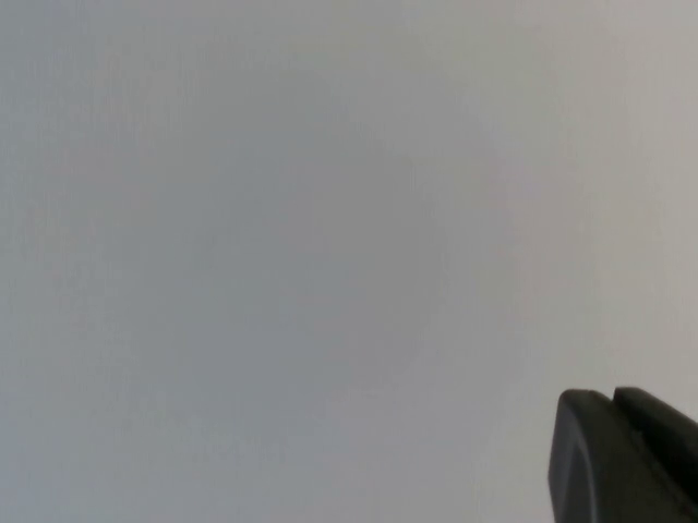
(1) Estimate how far from the lens the spot at pixel 375,296 is. Report lengths in centimeters.
Solution: 32.4
(2) Estimate the camera's range to the spot at pixel 410,101. Report lengths in centimeters.
Solution: 31.7
(3) Between the spot at pixel 588,16 and the spot at pixel 57,57, how far is it in centimeters?
Solution: 25.2
(4) What's the distance to the spot at pixel 295,317 from the camera position in centimeters?
Solution: 32.5
(5) depth of the spot at pixel 57,57
Report lengths in centimeters.
Solution: 31.2
(6) Does the spot at pixel 588,16 sit beyond the 70 centimetres mark from the camera?
Solution: No.
(7) Tell me the distance between the spot at pixel 265,403 and the spot at pixel 295,317. Report lengths in centimeters.
Solution: 4.6
